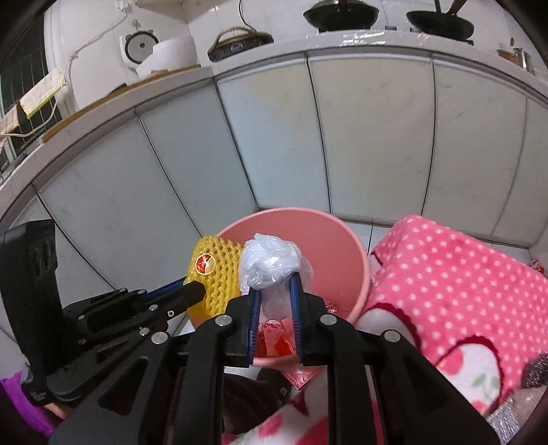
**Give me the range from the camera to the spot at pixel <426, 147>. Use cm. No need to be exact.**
52cm

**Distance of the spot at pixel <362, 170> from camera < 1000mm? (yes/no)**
Yes

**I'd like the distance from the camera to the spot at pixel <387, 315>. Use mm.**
162mm

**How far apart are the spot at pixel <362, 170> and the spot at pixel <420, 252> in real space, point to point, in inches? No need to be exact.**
23in

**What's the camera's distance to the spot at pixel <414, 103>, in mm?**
447mm

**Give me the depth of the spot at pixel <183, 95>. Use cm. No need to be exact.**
57cm

